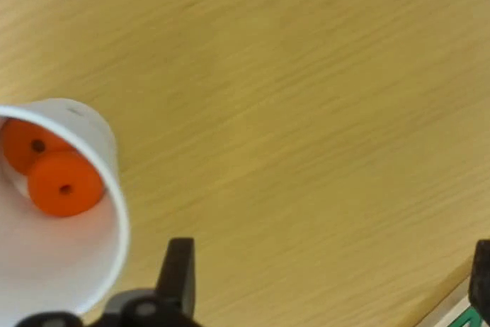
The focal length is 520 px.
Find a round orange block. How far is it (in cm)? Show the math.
Pixel: (66, 188)
Edges: (48, 153), (78, 213)
Apparent size = sqrt((78 - 48)^2 + (213 - 153)^2) = 67 px
Physical size ≈ 3.6 cm
Distance = focal length * physical size / apparent size = 520 * 3.6 / 67 = 27.9 cm
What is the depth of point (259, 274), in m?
0.322
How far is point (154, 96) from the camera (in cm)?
28.0
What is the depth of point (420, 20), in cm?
28.1
